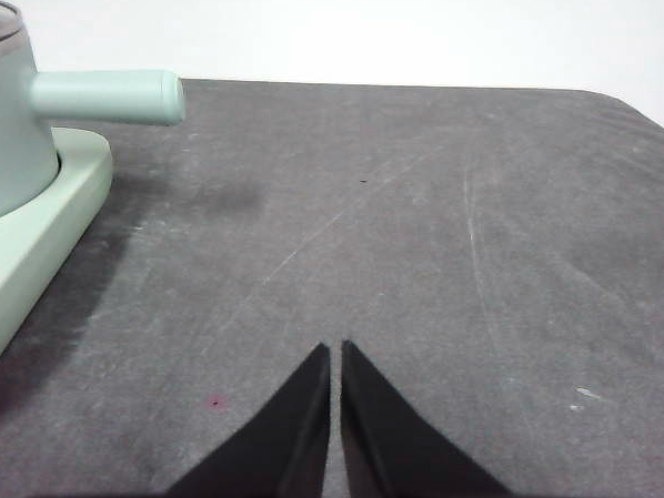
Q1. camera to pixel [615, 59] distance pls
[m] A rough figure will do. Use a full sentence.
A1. In this image, the depth of pixel [615, 59] is roughly 0.67 metres.

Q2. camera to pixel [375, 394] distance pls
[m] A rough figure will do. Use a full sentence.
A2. In this image, the depth of pixel [375, 394] is roughly 0.09 metres.

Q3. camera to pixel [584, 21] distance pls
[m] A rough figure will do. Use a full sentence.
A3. In this image, the depth of pixel [584, 21] is roughly 0.65 metres.

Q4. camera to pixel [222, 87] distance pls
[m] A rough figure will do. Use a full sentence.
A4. In this image, the depth of pixel [222, 87] is roughly 0.66 metres.

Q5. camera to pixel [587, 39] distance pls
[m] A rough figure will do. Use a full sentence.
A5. In this image, the depth of pixel [587, 39] is roughly 0.66 metres.

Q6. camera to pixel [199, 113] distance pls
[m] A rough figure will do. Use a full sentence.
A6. In this image, the depth of pixel [199, 113] is roughly 0.57 metres.

